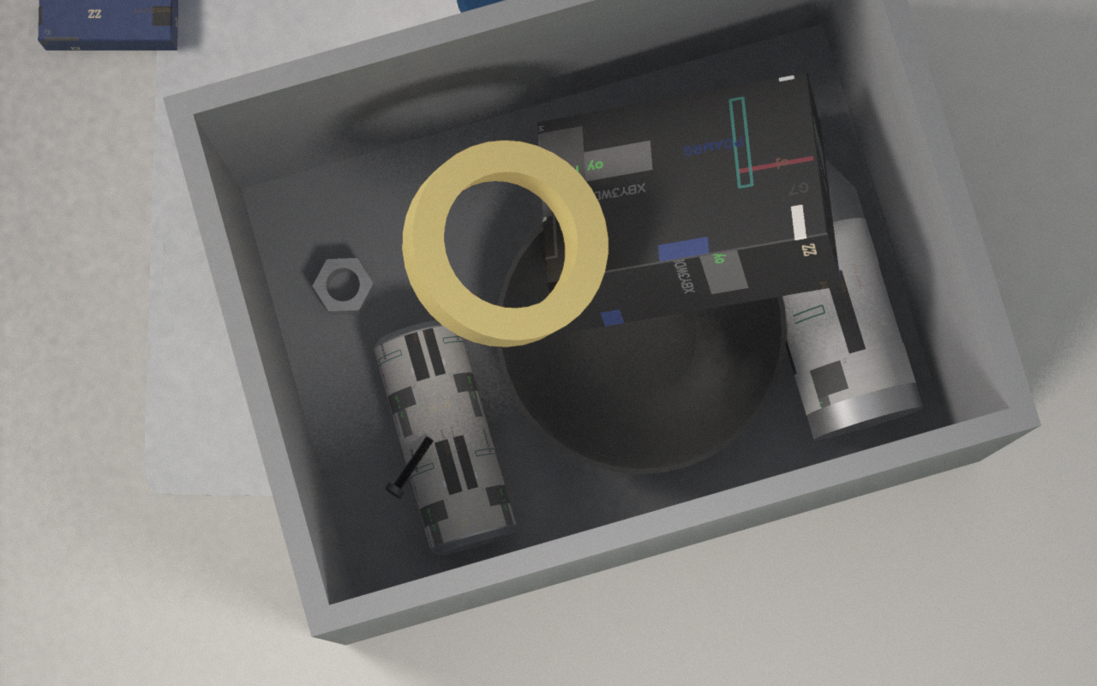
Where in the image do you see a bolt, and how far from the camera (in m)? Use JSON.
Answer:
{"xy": [409, 469], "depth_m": 1.602}

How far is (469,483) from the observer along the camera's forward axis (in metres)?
1.607

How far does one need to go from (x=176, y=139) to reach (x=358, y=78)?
10.6 centimetres

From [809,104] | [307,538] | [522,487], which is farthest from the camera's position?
[522,487]

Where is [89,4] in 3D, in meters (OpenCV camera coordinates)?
(-0.281, -0.207, 1.675)

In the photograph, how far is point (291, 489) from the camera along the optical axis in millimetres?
1442

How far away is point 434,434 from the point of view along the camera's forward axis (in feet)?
5.284

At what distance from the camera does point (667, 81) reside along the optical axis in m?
1.691

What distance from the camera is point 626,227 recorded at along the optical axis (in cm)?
154.1

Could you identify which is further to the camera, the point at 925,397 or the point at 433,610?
the point at 925,397

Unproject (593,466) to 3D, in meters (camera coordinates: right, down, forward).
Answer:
(0.027, 0.075, 1.660)

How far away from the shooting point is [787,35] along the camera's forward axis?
169.4 cm

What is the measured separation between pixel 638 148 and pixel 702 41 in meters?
0.113

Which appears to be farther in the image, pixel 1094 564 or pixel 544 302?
pixel 1094 564

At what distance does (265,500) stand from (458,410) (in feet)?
0.460

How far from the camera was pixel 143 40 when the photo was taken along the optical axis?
167.3cm

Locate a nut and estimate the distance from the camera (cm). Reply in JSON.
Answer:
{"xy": [335, 269], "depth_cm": 166.0}

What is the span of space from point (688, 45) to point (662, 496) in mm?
272

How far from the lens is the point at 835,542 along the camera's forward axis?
1657 millimetres
